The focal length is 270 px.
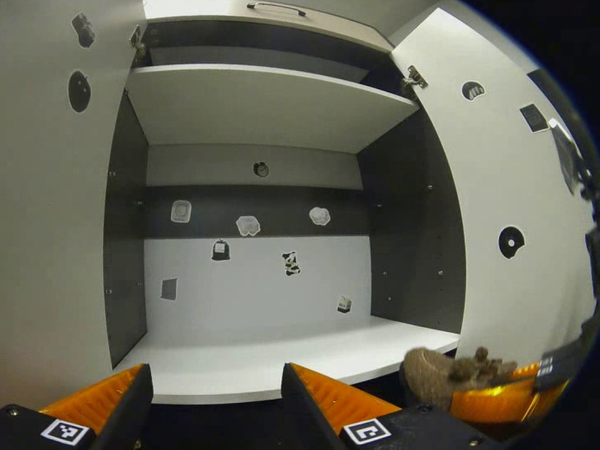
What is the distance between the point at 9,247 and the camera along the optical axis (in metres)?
0.066

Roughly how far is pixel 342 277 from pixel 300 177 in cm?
25.4

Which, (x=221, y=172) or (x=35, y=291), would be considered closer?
(x=35, y=291)

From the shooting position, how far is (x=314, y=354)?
12.56 inches

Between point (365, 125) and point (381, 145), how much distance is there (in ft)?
0.233

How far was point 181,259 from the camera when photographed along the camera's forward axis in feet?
1.458

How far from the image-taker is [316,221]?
21.85 inches

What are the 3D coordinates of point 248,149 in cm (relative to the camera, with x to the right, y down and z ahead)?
(-9.9, -18.4, 53.5)

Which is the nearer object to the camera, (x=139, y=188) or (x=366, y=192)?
(x=139, y=188)

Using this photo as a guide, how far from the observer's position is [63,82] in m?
0.098

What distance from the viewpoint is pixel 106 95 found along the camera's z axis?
0.179m

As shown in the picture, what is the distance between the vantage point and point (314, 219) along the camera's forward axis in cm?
55.5

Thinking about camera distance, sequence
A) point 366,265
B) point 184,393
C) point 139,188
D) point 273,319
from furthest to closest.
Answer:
1. point 366,265
2. point 273,319
3. point 139,188
4. point 184,393

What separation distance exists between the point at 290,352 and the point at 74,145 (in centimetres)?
37.2

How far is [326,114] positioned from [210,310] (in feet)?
1.530

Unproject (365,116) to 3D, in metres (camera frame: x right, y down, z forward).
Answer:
(0.138, -0.231, 0.455)

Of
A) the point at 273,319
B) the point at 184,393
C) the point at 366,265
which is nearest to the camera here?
the point at 184,393

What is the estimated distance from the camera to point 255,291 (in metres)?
0.484

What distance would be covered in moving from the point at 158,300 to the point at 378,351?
0.391 meters

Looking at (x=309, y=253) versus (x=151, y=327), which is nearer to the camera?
(x=151, y=327)

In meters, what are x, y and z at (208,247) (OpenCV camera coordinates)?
(-0.169, 0.046, 0.466)

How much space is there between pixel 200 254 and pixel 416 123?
0.494 meters

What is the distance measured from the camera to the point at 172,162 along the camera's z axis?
18.63 inches
